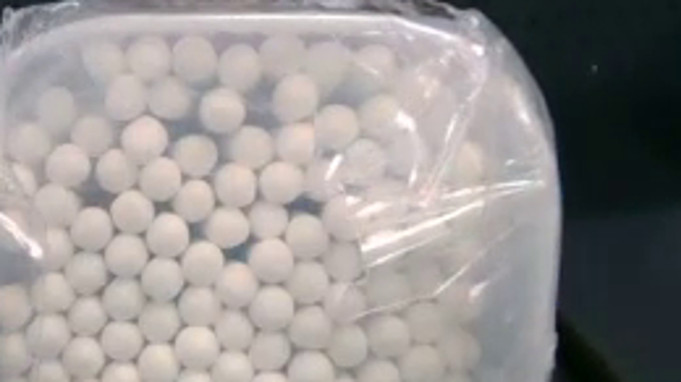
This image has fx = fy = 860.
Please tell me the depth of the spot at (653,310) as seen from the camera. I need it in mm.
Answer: The spot at (653,310) sits about 541 millimeters away.
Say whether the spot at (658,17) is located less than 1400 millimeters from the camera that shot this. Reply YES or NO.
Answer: YES
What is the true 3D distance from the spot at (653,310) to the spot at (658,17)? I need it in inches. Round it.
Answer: Best guess: 12 inches.
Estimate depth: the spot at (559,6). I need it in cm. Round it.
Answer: Its depth is about 70 centimeters.
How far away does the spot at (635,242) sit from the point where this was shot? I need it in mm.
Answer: Maybe 592 millimeters.
